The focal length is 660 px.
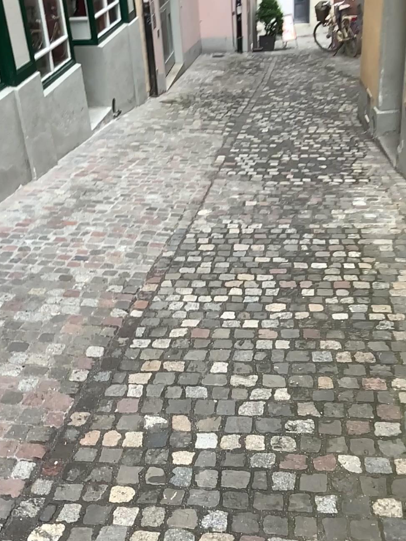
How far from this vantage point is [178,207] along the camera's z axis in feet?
15.9

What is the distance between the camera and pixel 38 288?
3718mm

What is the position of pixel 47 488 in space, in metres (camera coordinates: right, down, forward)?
(-0.54, 0.75, 2.27)

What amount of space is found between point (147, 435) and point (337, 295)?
4.83ft

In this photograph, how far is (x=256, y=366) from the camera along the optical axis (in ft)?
9.67

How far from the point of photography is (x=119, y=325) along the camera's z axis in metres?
3.34

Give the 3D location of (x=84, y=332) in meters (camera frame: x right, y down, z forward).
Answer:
(-0.59, 0.31, 3.28)

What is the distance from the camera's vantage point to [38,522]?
2.12 metres

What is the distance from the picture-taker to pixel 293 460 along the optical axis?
92.5 inches

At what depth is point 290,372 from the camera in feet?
9.46

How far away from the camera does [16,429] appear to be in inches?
102

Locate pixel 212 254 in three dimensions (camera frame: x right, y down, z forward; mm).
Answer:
(61, -99, 4140)

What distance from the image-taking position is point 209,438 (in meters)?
2.50

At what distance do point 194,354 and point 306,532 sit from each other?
3.88ft
